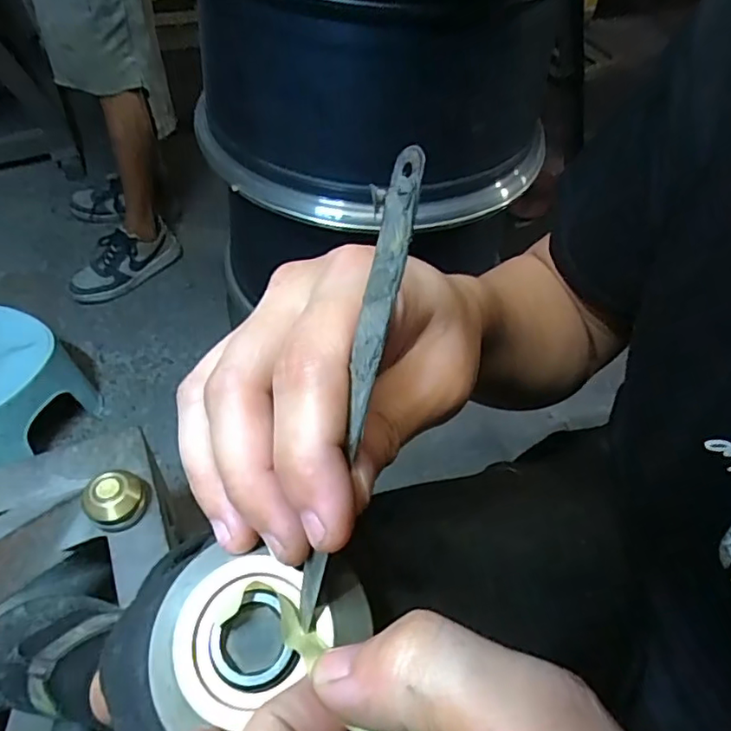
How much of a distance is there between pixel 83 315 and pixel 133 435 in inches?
22.14

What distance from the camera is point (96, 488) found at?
2.004 ft

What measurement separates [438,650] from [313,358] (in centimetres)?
7.3

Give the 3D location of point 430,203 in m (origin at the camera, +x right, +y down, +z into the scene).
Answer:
(0.079, -0.194, 0.674)

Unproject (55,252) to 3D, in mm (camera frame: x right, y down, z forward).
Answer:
(-675, -246, 1220)

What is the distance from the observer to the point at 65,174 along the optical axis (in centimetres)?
135.9

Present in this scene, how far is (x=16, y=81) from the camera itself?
1231 millimetres

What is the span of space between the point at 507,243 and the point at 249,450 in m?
1.344

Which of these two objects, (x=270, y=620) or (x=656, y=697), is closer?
(x=270, y=620)

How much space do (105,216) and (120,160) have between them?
25.5 centimetres

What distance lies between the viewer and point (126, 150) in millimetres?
1077

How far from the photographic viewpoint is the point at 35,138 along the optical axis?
1.328m

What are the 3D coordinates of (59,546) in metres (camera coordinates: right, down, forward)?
(-0.337, 0.199, 0.616)

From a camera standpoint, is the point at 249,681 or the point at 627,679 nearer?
the point at 249,681

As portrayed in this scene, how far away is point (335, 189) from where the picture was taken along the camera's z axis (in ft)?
2.174

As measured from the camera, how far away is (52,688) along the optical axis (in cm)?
50.6

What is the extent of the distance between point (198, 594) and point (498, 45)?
61.8 centimetres

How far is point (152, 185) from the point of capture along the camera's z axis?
117.6 cm

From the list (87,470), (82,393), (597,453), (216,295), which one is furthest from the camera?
(216,295)

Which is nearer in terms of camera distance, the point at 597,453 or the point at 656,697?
the point at 656,697

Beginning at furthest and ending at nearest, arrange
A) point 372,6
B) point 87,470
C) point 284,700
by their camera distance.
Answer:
point 87,470 → point 372,6 → point 284,700

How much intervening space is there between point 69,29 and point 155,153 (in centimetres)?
26.7

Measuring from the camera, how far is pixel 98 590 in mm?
850
